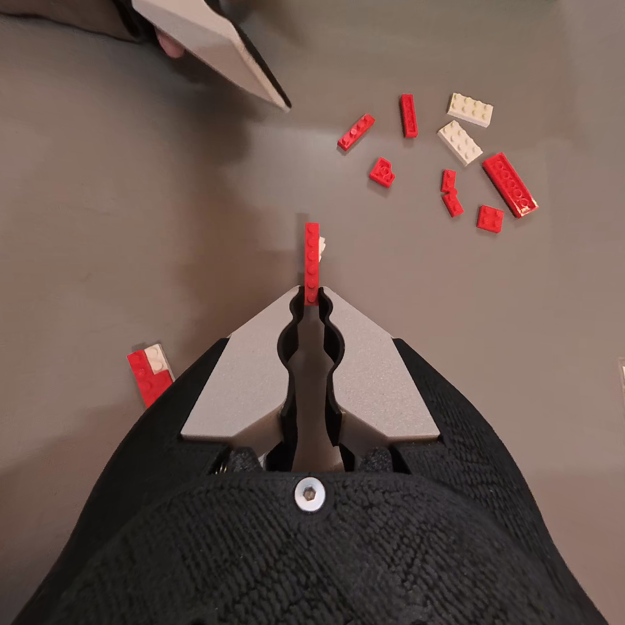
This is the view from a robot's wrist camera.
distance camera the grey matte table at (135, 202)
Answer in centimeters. 16.4 centimeters or so.
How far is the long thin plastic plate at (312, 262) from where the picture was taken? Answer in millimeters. I'd estimate 150 millimeters.
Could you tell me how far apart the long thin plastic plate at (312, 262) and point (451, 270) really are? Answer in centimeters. Around 9.8 centimeters, point to point.
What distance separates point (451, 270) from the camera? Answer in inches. Point (451, 270) sits about 7.0 inches away.
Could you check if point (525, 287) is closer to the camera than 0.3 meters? Yes
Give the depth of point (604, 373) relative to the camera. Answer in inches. Looks like 6.9 inches.
